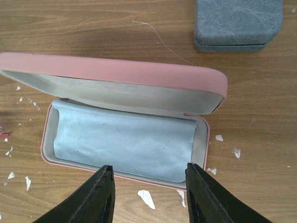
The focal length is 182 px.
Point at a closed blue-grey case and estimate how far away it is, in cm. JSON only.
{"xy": [236, 23], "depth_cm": 14.5}
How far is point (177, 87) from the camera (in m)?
0.10
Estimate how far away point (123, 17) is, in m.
0.20
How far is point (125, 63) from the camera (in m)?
0.11
